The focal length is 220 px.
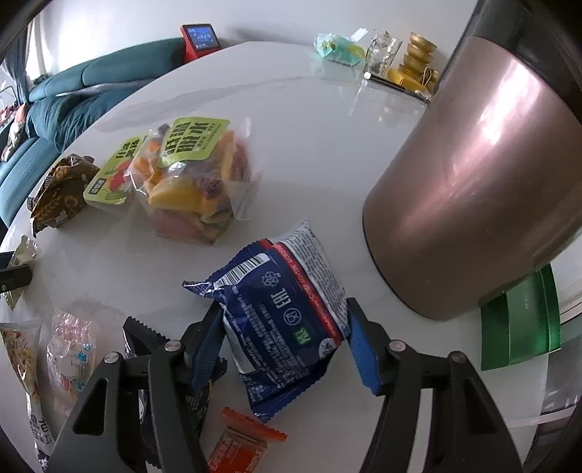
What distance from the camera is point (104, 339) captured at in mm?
98

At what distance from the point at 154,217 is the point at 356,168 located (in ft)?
0.609

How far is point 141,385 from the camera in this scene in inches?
2.28

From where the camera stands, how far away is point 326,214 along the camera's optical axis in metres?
0.172

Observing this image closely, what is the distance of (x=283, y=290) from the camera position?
0.094 m

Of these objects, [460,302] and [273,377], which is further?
[460,302]

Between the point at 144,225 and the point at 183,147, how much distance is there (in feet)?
0.238

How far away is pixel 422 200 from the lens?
4.19 inches

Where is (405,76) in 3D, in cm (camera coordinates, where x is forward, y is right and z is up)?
(45.8, 36.2, 50.2)

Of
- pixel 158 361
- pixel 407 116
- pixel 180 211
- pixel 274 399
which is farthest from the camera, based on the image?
pixel 407 116

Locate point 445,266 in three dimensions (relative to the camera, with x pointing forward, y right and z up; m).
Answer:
(0.106, 0.094, -0.014)

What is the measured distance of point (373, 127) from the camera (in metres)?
0.268

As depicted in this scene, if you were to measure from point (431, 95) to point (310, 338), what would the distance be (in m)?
0.779

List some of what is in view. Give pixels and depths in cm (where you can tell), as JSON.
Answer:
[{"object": "blue-and-white biscuit pack", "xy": [284, 312], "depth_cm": 9.2}, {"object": "orange packet", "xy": [239, 447]}, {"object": "tall copper-coloured bin", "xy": [473, 181], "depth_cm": 7.4}]

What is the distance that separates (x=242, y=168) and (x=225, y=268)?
0.055 m

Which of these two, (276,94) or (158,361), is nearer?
(158,361)

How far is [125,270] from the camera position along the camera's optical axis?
0.123 m

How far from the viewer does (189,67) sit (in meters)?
0.315
